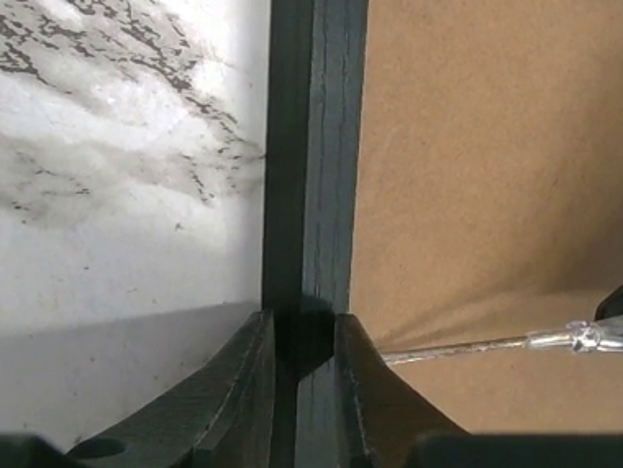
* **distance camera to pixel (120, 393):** 13.6 centimeters
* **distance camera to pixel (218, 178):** 14.1 centimeters
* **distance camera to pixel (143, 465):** 6.6 centimeters
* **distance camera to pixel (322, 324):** 15.0 centimeters
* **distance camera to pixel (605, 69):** 21.8 centimeters
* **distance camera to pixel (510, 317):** 20.9 centimeters
